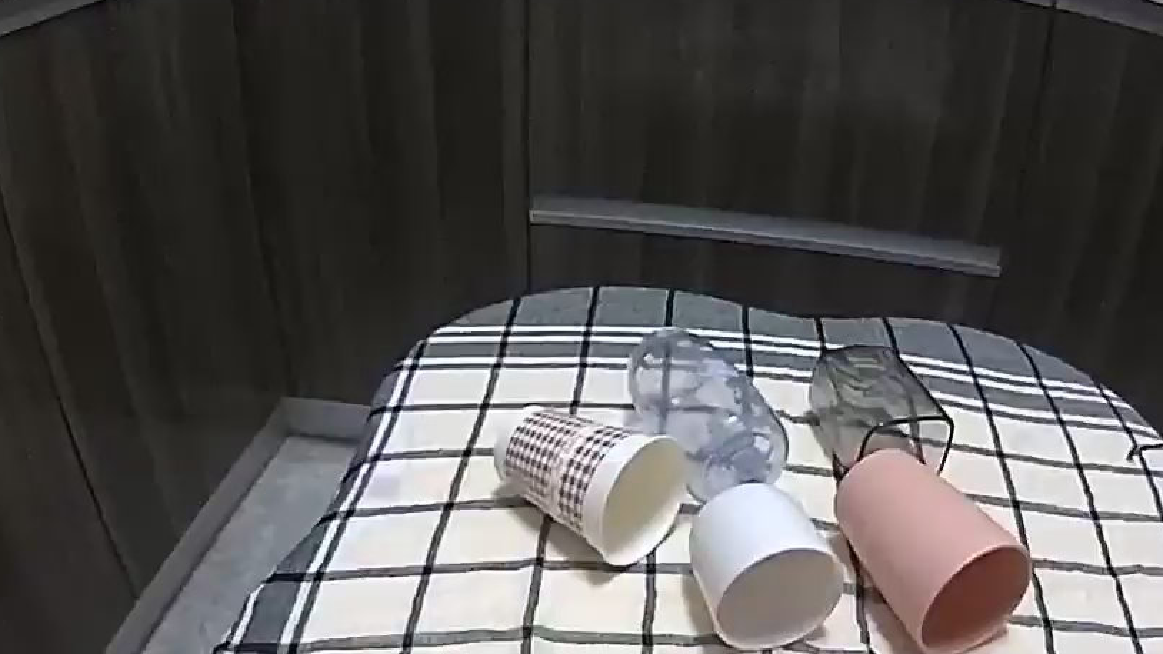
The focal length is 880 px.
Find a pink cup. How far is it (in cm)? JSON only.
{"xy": [927, 550], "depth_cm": 40.5}
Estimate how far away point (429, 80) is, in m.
0.977
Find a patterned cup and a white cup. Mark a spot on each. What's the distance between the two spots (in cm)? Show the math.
Patterned cup: at (589, 479), depth ≈ 45.0 cm
White cup: at (762, 566), depth ≈ 39.7 cm
Difference in the image plane ≈ 8.8 cm
Depth difference = 45.0 - 39.7 = 5.3 cm
Total distance = √(difference in the image plane² + depth difference²) = √(8.8² + 5.3²) = 10.3 cm
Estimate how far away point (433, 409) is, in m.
0.594
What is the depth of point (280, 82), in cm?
99.8
